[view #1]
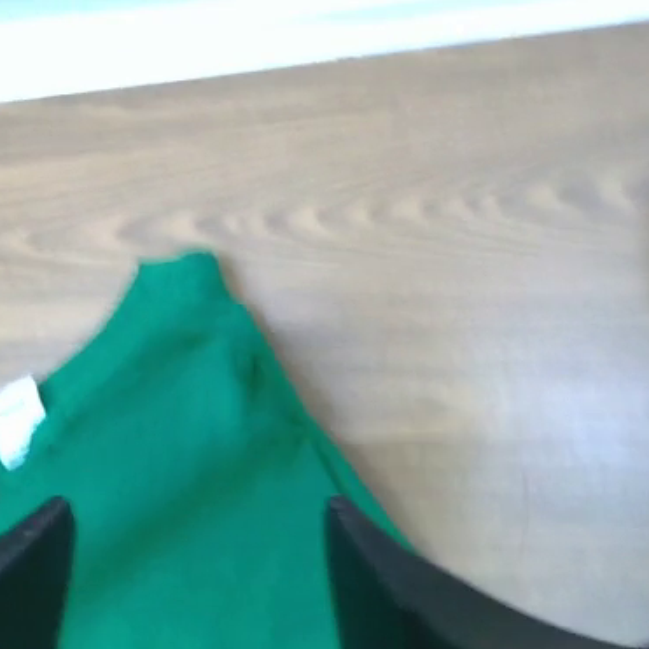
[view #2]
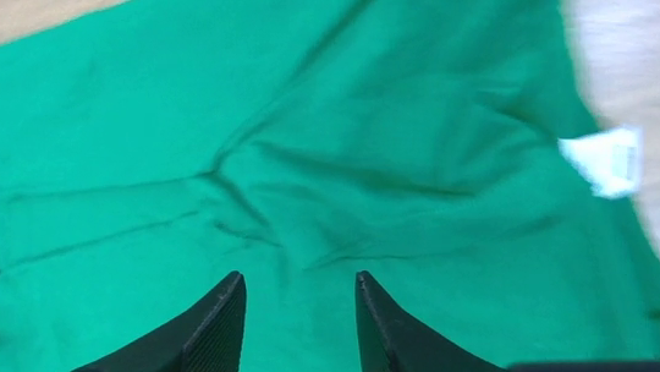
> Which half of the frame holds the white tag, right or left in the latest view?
right
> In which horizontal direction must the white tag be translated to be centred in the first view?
right
